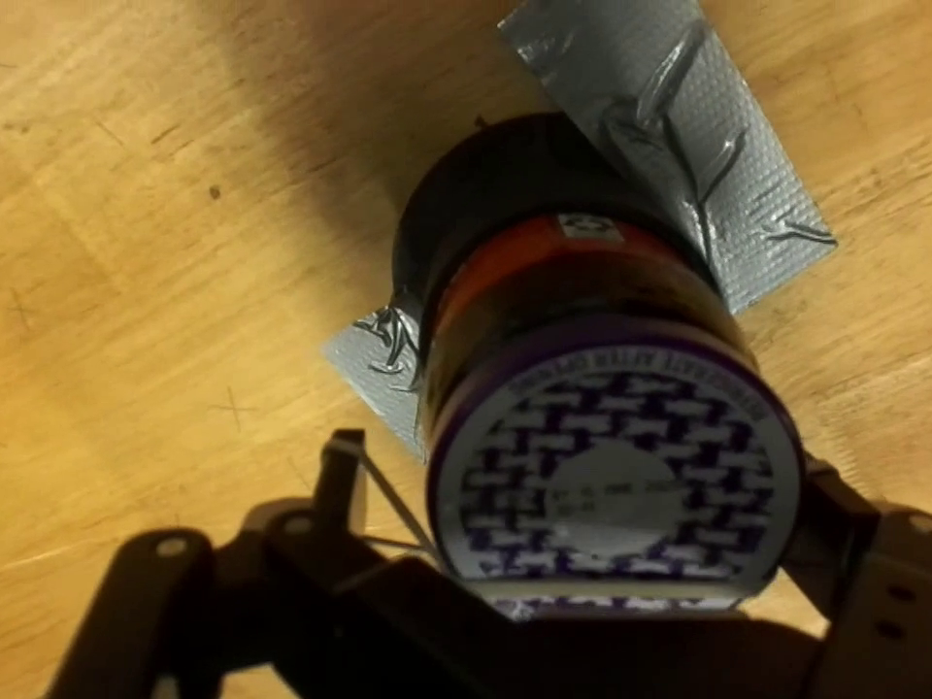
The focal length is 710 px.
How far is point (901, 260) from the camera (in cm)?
23.5
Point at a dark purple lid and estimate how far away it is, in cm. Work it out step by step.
Location: (614, 495)
Edges: (434, 460), (799, 460)
Apparent span = 799 - 434 = 365 px
Physical span ≈ 6.5 cm
Distance from the camera = focal length * physical span / apparent span = 710 * 6.5 / 365 = 12.6 cm
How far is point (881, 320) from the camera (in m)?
0.244
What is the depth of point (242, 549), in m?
0.117
